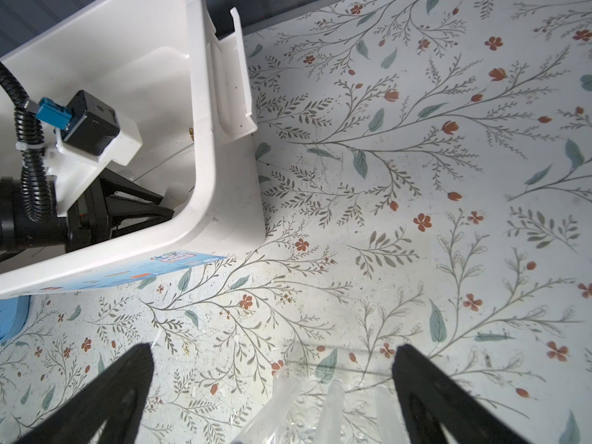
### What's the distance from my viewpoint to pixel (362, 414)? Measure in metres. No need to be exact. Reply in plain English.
0.24 m from the camera.

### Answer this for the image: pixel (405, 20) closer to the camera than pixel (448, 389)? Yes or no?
no

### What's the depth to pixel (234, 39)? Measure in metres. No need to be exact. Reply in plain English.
Estimated at 0.19 m.

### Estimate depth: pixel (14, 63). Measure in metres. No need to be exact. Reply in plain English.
I'd say 0.23 m.

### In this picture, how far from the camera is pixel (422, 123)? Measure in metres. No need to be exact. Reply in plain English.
The depth is 0.29 m.

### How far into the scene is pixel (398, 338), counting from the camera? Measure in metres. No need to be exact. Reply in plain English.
I'd estimate 0.25 m.

